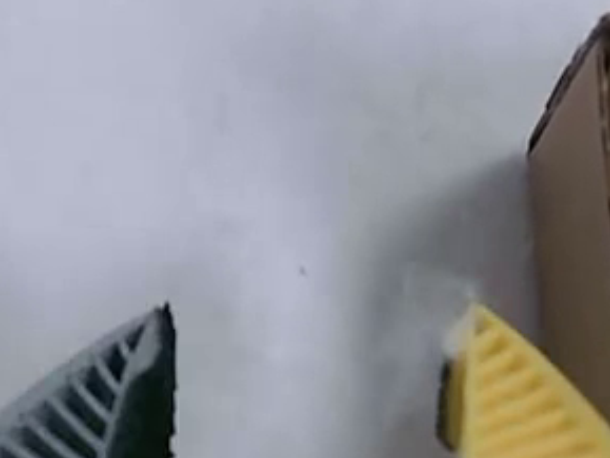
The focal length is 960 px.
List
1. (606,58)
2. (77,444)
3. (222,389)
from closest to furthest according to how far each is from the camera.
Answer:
(77,444), (606,58), (222,389)

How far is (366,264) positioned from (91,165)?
2.36 inches

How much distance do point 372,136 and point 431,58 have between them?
0.022m

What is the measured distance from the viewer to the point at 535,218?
0.634ft

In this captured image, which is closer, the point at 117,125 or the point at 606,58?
the point at 606,58

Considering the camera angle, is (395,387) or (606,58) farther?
(395,387)

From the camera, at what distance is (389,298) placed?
192 mm

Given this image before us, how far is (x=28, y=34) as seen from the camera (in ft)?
0.661

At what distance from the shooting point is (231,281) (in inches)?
7.53

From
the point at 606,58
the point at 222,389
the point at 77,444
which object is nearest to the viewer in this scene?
the point at 77,444

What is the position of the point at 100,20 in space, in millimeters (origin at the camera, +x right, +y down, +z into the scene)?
(-44, -45, 203)

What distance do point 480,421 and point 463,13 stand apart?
119mm

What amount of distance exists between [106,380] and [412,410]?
0.287 feet

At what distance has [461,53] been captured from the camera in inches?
8.13

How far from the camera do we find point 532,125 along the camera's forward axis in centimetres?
20.3

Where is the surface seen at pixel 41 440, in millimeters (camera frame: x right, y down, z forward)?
(-28, 23, 102)

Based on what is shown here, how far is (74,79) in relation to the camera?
20.0 centimetres

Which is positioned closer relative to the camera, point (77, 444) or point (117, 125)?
point (77, 444)

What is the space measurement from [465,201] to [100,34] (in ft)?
0.278

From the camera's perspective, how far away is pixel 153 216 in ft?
0.636

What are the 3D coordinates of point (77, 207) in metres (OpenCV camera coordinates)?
(-0.047, -0.004, 0.194)

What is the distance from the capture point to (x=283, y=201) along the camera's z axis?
19.6 cm

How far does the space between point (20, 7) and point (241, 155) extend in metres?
0.059
